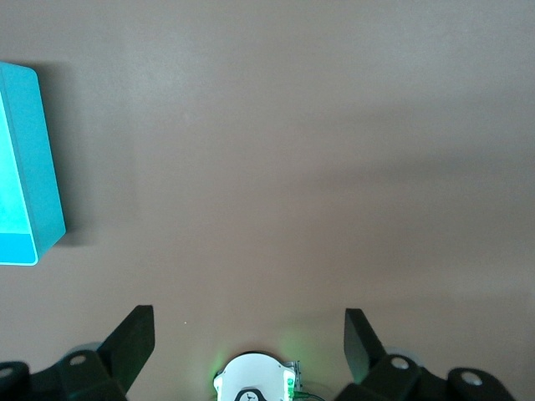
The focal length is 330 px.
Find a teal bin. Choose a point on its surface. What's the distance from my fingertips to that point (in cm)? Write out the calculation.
Where the fingertips would meet: at (249, 326), depth ≈ 16.4 cm
Teal bin: at (32, 225), depth ≈ 52.2 cm
Forward = object depth - fingertip depth = 52.2 - 16.4 = 35.8 cm
Right of the fingertips ≈ -37.7 cm
Down from the fingertips ≈ -2.8 cm
Distance = √(forward² + right² + down²) = √(35.8² + (-37.7)² + (-2.8)²) = 52.1 cm
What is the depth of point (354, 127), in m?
0.57
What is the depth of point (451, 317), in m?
0.71
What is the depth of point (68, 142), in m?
0.57
